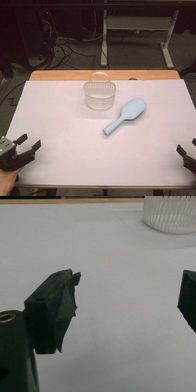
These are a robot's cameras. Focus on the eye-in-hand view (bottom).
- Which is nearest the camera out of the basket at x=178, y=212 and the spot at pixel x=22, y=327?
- the spot at pixel x=22, y=327
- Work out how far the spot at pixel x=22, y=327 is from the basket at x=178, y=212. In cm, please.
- 32.2 centimetres
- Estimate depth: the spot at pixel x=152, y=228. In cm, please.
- 34.2 centimetres
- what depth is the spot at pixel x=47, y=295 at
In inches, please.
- 3.2 inches
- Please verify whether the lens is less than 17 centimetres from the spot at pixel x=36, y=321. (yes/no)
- yes
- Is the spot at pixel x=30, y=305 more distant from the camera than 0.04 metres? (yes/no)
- yes
